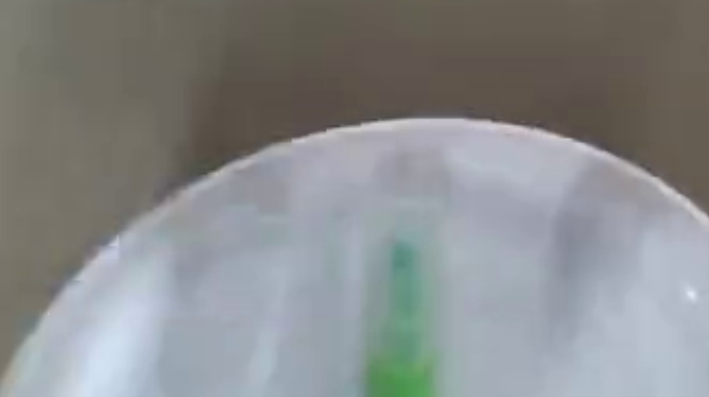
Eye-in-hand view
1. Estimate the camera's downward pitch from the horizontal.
82°
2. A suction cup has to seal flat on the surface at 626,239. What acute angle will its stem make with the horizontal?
78°
